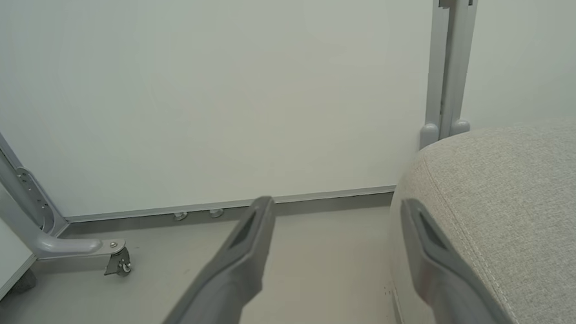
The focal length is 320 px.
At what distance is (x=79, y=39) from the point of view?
27.81 inches

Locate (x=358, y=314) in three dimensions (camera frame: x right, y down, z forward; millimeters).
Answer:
(128, 281, 551)

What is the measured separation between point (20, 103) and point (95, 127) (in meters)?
0.16

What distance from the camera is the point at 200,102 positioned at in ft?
2.42

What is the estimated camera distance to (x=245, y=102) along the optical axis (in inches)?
28.59

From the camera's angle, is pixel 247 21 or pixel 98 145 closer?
pixel 247 21

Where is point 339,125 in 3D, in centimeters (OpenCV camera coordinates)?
(11.5, -8.0, 72.0)

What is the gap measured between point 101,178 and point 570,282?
93.3cm

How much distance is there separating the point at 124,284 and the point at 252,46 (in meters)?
0.62

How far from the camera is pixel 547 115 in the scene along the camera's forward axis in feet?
2.10

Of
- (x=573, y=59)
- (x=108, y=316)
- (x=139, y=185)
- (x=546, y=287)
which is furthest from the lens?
(x=139, y=185)

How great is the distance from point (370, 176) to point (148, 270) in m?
0.60

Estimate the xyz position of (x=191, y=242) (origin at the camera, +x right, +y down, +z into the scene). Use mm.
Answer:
(-262, 220, 890)

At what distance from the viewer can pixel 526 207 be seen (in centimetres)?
27.1

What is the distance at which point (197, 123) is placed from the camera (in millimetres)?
759

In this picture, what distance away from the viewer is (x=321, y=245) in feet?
2.48

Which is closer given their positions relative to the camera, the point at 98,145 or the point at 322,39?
the point at 322,39

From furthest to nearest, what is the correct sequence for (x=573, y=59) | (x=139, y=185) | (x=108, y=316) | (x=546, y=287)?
1. (x=139, y=185)
2. (x=108, y=316)
3. (x=573, y=59)
4. (x=546, y=287)

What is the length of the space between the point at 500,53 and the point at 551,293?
564 mm

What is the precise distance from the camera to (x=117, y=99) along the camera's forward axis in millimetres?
755

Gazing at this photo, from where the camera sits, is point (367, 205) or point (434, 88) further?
point (367, 205)

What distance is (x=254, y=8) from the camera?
0.65 meters

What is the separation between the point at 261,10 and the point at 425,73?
1.118 ft
